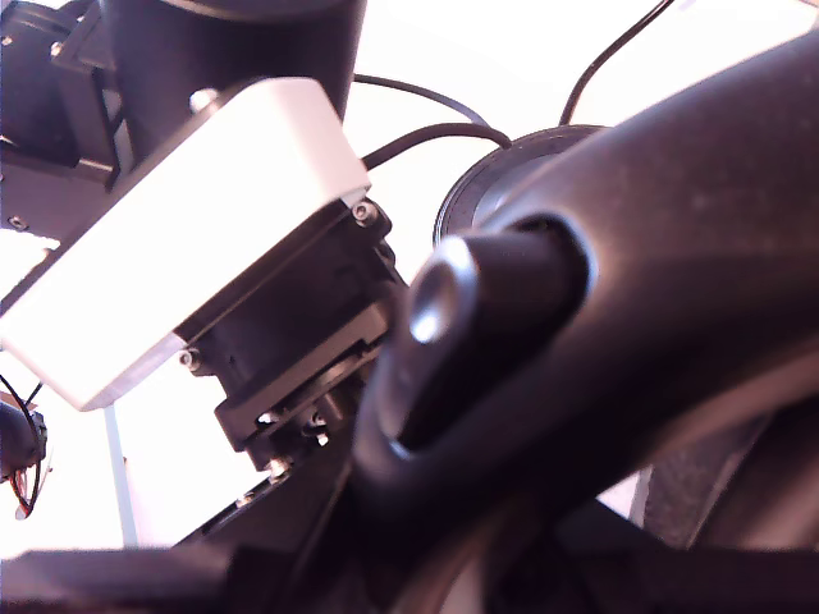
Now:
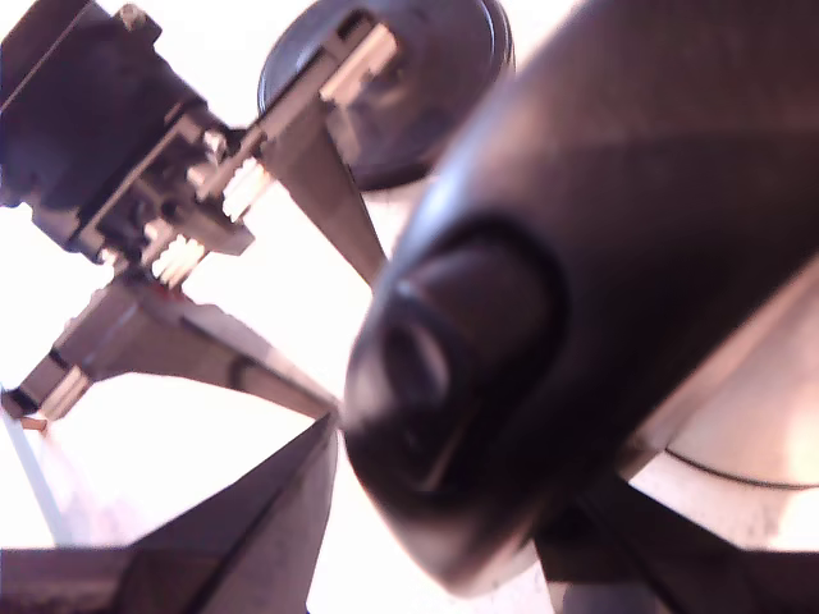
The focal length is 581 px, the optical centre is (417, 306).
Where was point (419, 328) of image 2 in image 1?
moved
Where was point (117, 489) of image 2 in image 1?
hidden
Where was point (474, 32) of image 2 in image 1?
hidden
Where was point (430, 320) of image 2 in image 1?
moved
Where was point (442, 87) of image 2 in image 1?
hidden
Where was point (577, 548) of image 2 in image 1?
on the gripper
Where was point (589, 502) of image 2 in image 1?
on the gripper
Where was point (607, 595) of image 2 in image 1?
on the gripper
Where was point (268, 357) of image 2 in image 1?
hidden
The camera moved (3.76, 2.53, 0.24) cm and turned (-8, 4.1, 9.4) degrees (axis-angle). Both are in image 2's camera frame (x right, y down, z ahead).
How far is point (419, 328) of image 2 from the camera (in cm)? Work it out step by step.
Match in image 1: it moved, so can't triangulate
Depth ≈ 7.4 cm
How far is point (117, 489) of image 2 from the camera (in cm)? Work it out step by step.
Match in image 1: hidden, so can't triangulate
Depth ≈ 28.8 cm
